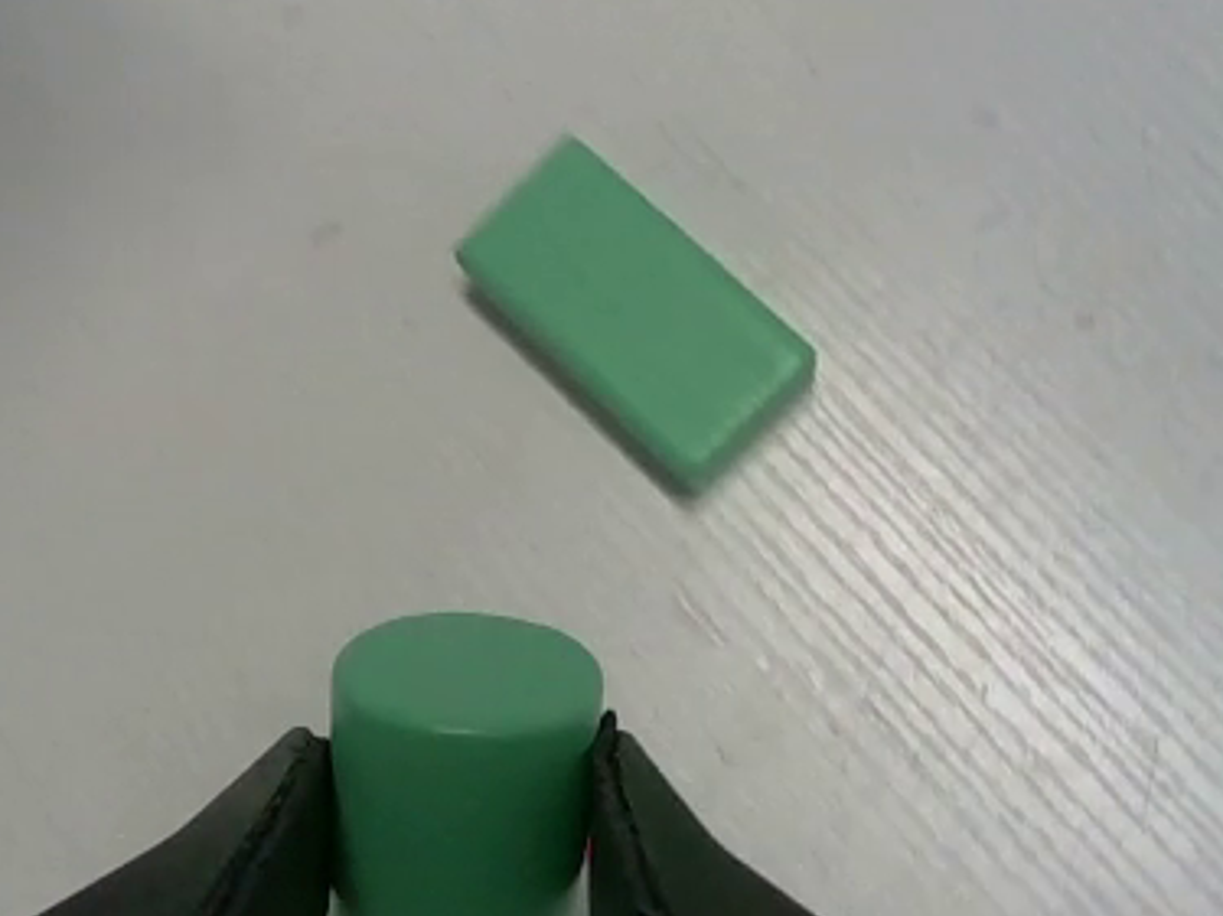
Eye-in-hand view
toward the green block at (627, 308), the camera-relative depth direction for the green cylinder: farther
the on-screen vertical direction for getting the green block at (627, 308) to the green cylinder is down
